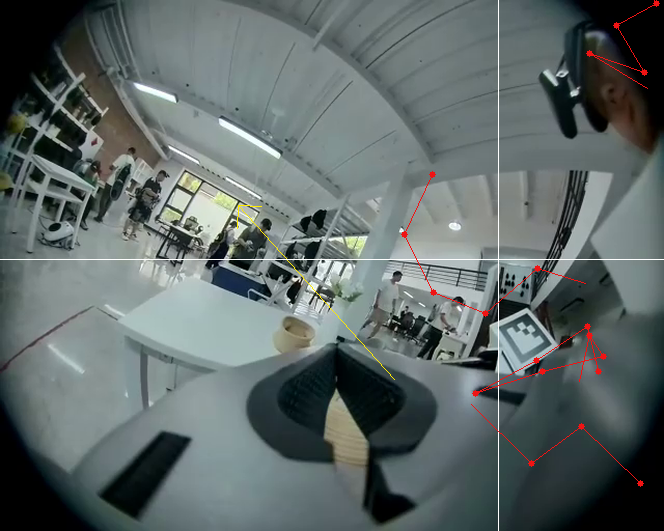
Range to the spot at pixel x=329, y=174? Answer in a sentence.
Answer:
The spot at pixel x=329, y=174 has a depth from the camera of 2.69 m.
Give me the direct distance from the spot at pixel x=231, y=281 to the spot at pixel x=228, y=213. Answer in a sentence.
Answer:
Measured point to point, the spot at pixel x=231, y=281 and the spot at pixel x=228, y=213 are 3.46 m apart.
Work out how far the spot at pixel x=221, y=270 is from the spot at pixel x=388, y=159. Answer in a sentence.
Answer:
The straight-line distance between the spot at pixel x=221, y=270 and the spot at pixel x=388, y=159 is 2.64 m.
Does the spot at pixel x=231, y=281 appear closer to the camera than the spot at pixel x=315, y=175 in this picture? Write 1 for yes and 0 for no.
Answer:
1
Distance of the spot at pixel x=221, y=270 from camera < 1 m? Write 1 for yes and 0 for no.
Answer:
0
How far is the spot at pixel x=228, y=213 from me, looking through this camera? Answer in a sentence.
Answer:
The distance between the lens and the spot at pixel x=228, y=213 is 4.12 m.
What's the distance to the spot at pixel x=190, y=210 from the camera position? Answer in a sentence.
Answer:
The camera depth at the spot at pixel x=190, y=210 is 3.59 m.
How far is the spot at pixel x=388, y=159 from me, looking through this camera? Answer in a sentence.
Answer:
Relative to the camera, the spot at pixel x=388, y=159 sits at a depth of 1.82 m.
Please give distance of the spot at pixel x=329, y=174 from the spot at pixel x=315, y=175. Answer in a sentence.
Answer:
Going straight from the spot at pixel x=329, y=174 to the spot at pixel x=315, y=175 covers 0.26 m.
